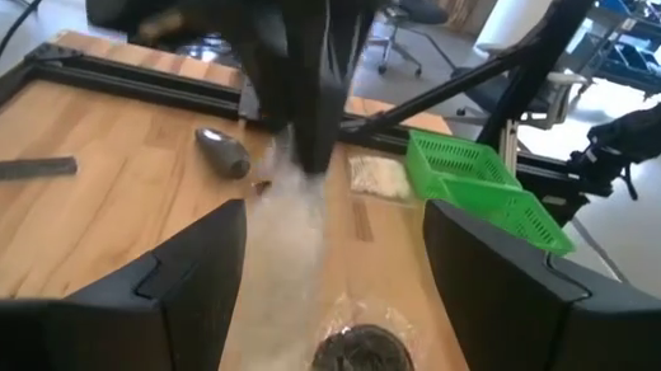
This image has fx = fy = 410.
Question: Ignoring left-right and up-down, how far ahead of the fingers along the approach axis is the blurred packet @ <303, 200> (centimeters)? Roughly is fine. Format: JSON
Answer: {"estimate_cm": 4}

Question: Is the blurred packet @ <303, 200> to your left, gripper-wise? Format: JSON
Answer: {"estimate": true}

